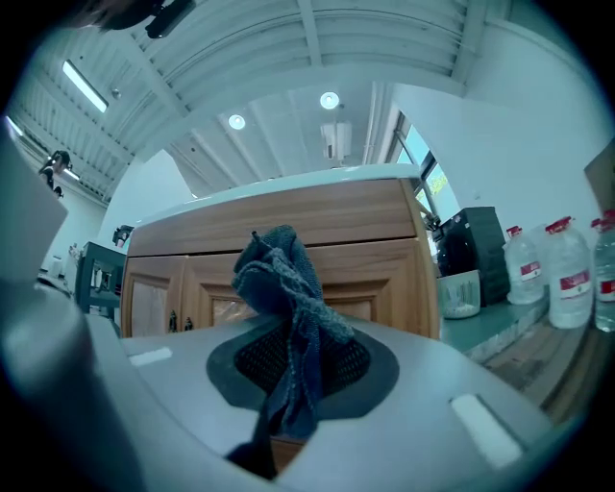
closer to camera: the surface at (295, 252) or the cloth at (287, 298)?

cloth at (287, 298)

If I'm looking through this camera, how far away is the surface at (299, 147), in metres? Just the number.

5.51

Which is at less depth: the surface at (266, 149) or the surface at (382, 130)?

surface at (382, 130)

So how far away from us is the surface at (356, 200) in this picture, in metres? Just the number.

0.15

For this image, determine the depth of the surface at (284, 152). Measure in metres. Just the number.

5.72

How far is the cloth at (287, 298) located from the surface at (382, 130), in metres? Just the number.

5.34

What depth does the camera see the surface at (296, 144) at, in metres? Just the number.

5.37

